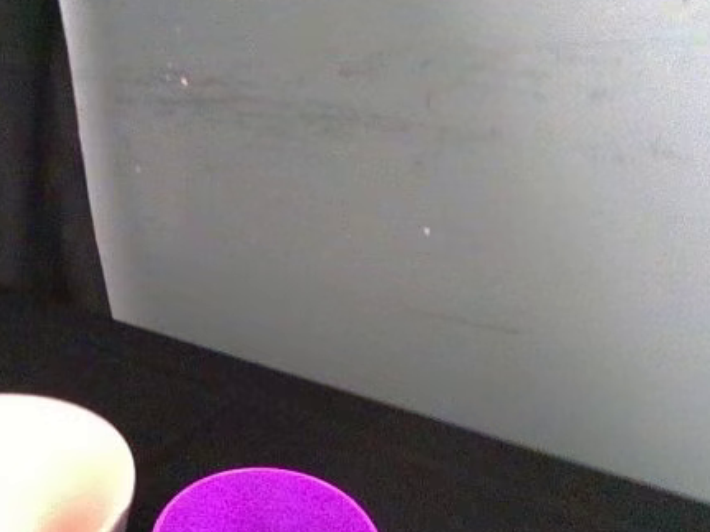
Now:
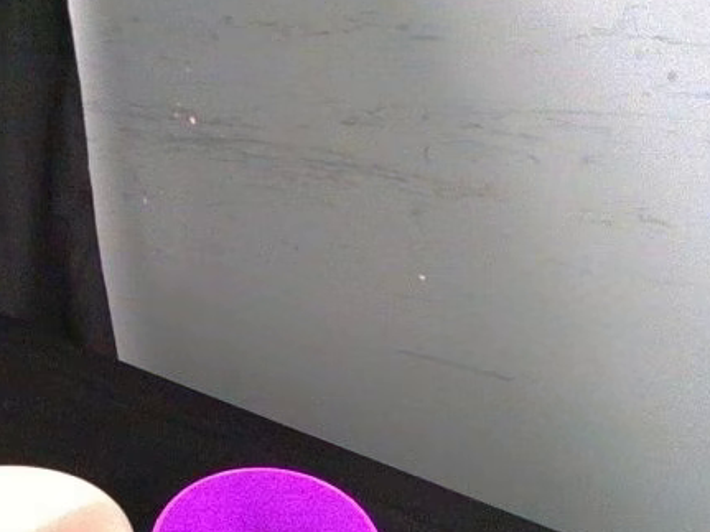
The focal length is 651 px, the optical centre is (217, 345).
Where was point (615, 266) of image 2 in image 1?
[628, 205]
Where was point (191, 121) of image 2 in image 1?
[183, 82]
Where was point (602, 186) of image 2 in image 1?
[612, 122]
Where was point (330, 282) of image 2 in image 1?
[331, 242]
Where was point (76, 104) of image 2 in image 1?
[64, 68]
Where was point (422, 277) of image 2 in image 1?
[427, 230]
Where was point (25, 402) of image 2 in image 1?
[17, 360]
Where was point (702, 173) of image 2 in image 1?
out of view
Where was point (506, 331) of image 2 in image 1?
[515, 282]
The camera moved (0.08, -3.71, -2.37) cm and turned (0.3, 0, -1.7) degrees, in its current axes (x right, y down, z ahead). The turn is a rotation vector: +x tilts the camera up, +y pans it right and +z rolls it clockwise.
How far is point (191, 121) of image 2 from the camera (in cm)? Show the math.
In image 1: (183, 82)
Lens distortion: small
Corrected for the turn = (183, 82) rotated by (-0.3, 0, 1.7) degrees = (191, 85)
Disparity in y = 85 − 121 = -36 px
Pixels from centre = 85 − 345 = -260 px
Depth = (focal length × move down − pixels from centre × move ahead) ÷ disparity = (651 × (-3.71) − (-260) × (-2.37)) ÷ (-36) = (-2415.21 − 616.2) ÷ (-36) = -3031.41 ÷ (-36) = 84.2 cm
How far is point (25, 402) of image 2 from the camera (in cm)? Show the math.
In image 1: (17, 360)
Lens distortion: small
Corrected for the turn = (17, 360) rotated by (-0.3, 0, 1.7) degrees = (17, 357)
Disparity in y = 357 − 402 = -45 px
Pixels from centre = 357 − 345 = 12 px
Depth = (focal length × move down − pixels from centre × move ahead) ÷ disparity = (651 × (-3.71) − 12 × (-2.37)) ÷ (-45) = (-2415.21 − (-28.44)) ÷ (-45) = -2386.77 ÷ (-45) = 53.0 cm
